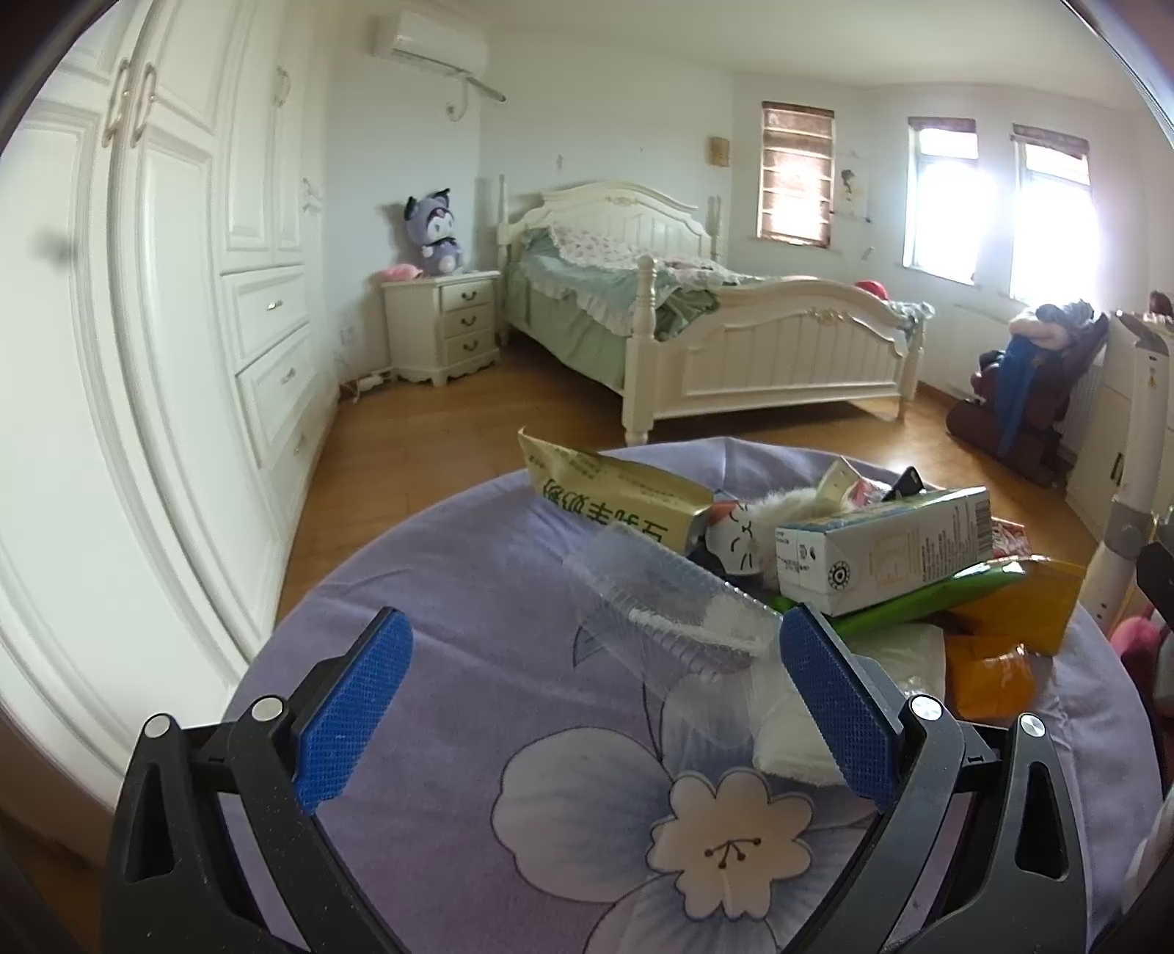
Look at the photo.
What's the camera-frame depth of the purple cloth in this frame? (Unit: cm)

The image puts the purple cloth at a depth of 13.6 centimetres.

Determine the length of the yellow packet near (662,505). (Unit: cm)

The longest measurement of the yellow packet near (662,505) is around 12.1 centimetres.

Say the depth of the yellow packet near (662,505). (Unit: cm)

The distance from the camera to the yellow packet near (662,505) is 26.0 centimetres.

